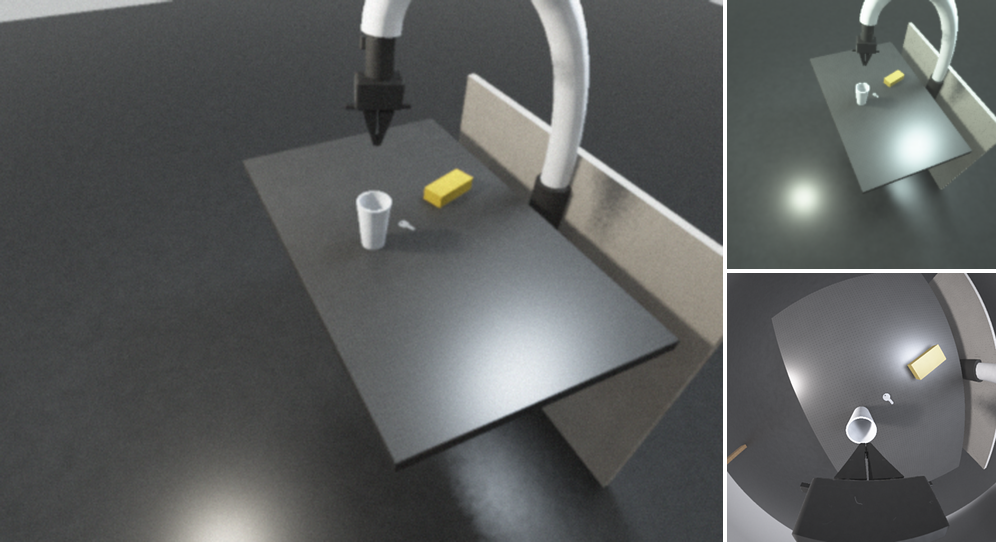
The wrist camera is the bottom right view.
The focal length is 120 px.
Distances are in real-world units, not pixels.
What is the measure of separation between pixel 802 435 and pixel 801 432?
0.138ft

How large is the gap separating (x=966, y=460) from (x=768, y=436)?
2.921 meters

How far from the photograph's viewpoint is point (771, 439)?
125.4 centimetres

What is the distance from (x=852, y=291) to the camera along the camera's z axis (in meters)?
0.263

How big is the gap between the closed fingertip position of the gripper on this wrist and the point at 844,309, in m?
0.365

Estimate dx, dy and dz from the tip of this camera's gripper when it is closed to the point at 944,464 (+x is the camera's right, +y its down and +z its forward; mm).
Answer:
(393, 216, 295)

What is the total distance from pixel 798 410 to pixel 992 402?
142.7 centimetres

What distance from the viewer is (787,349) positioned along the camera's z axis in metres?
0.317

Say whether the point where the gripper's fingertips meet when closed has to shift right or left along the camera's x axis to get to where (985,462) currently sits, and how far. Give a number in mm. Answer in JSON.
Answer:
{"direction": "right", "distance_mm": 619}

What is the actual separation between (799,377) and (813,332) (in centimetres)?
14.6

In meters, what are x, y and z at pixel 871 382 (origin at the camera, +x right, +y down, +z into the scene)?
(0.030, -0.072, 0.352)

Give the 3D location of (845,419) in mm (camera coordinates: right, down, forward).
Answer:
(-48, 38, 387)

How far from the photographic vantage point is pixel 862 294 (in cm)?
26.7

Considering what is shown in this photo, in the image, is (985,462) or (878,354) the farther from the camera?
(985,462)

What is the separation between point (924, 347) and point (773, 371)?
1302 millimetres

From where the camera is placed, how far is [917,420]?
388 millimetres

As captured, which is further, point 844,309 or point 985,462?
point 985,462

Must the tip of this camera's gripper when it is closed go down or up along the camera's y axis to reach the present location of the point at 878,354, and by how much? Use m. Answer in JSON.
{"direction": "up", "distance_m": 0.203}

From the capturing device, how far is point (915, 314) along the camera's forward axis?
28.4 cm

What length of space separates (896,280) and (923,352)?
26.9cm

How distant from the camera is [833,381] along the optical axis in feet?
1.151

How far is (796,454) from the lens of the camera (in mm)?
1310

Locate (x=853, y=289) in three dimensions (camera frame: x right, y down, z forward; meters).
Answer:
(-0.019, -0.361, 0.261)

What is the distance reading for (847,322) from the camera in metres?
0.298
